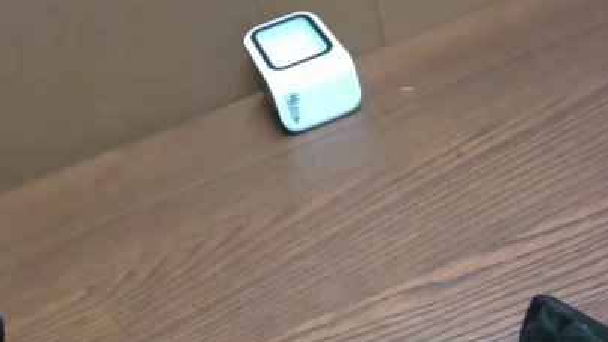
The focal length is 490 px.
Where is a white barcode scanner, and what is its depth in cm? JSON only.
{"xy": [302, 59], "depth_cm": 50.5}
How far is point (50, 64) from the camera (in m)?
0.578
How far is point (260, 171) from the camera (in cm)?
47.2
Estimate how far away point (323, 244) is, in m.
0.360
